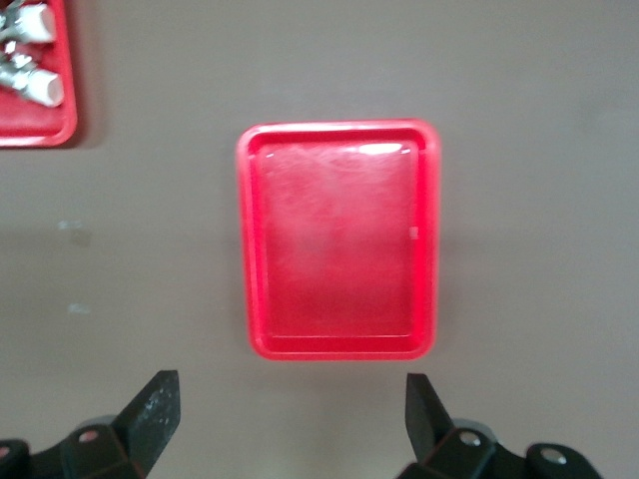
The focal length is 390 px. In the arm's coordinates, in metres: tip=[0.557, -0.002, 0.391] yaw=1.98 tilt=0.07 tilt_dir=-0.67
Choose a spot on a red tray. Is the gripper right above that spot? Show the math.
Red tray: at (340, 240)
Going straight down, the gripper lands at: (330, 240)
Gap right in the picture ≈ 0.016 m
Gap up in the picture ≈ 0.000 m
Picture right, in the arm's axes = (cos(yaw), sin(yaw)) = (cos(1.98), sin(1.98)) = (-0.398, 0.917)
Picture up, in the arm's axes = (-sin(yaw), cos(yaw)) = (-0.917, -0.398)
Move = gap right × picture right + gap up × picture up = 0.016 × (-0.398, 0.917) + 0.000 × (-0.917, -0.398) = (-0.006, 0.015) m
Target = tip + move = (0.557, -0.002) + (-0.006, 0.015) = (0.551, 0.013) m
Length of the move = √((-0.006)² + 0.015²) = 0.016 m
Lined up (within 0.02 m)? 0.016 < 0.02, so yes
